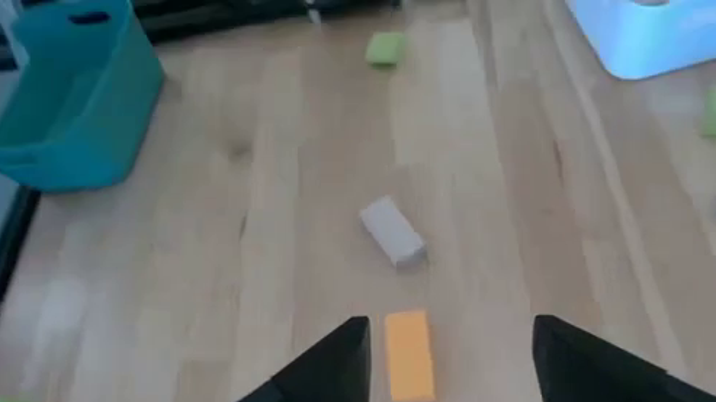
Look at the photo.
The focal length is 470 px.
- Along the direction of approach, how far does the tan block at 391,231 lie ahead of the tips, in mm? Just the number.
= 275
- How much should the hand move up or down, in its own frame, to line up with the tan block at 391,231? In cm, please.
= down by 5.9
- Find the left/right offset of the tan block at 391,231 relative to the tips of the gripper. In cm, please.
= left by 2.9
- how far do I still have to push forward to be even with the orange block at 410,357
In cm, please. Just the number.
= 18.1
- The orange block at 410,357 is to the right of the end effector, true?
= no
